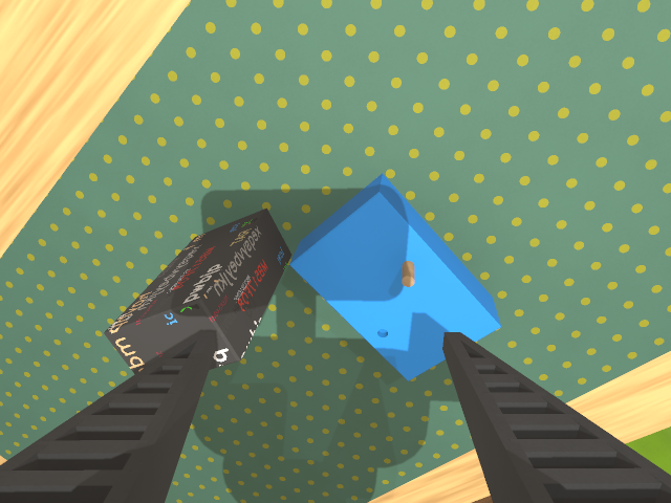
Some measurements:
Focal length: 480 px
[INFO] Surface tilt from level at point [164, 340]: 0°
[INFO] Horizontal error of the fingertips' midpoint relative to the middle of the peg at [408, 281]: 0.024 m
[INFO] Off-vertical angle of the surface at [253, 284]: 0°
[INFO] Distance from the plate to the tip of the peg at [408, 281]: 0.012 m
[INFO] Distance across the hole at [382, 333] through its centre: 0.004 m
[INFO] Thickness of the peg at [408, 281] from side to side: 0.005 m
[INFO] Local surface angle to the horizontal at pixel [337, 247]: 0°
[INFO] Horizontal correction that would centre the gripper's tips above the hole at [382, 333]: 0.037 m
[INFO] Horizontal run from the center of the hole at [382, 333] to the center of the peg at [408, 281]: 0.034 m
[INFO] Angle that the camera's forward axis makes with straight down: 28°
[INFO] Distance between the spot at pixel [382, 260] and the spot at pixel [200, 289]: 0.072 m
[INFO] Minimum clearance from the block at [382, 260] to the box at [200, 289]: 0.006 m
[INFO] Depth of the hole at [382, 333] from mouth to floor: 0.003 m
